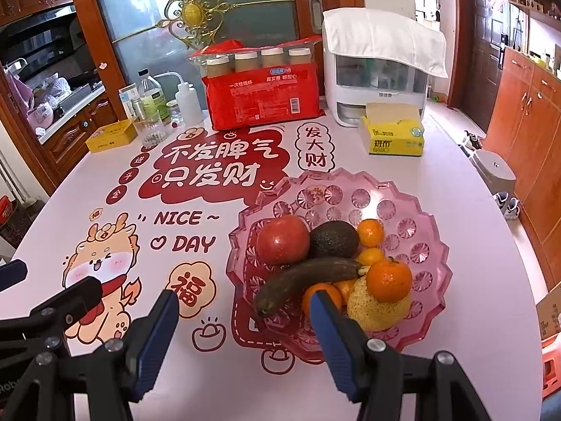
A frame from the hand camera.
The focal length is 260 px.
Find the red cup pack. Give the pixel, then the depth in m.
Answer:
x=264, y=98, 0.565 m
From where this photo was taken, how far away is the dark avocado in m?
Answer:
0.305
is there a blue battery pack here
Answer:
No
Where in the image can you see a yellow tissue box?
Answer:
x=394, y=134
